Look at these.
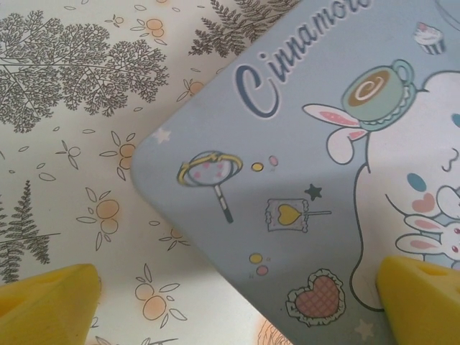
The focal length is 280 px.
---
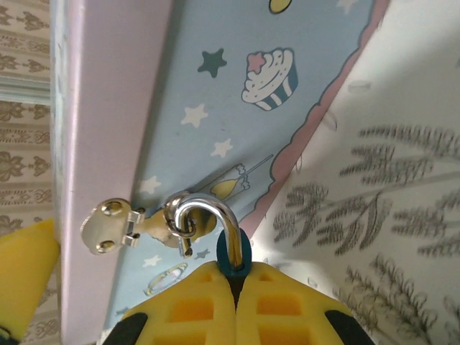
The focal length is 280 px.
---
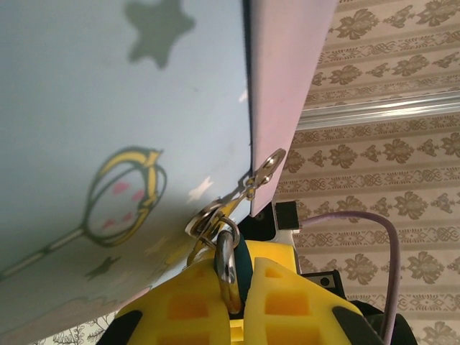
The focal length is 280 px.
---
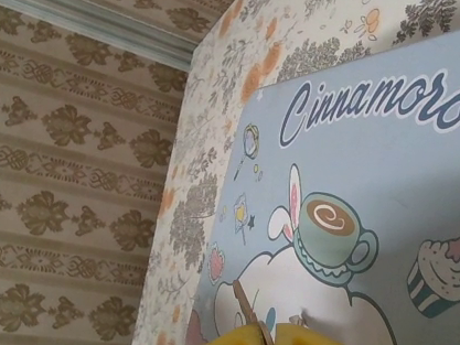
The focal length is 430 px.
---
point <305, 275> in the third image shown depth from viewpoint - 20.1 cm
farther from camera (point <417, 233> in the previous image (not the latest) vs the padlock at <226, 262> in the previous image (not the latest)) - point <417, 233> in the previous image (not the latest)
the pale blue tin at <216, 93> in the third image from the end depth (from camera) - 7.0 cm
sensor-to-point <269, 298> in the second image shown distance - 7.1 cm
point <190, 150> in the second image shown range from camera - 7.8 cm
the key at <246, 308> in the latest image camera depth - 15.0 cm
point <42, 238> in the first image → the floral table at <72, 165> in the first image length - 4.4 cm
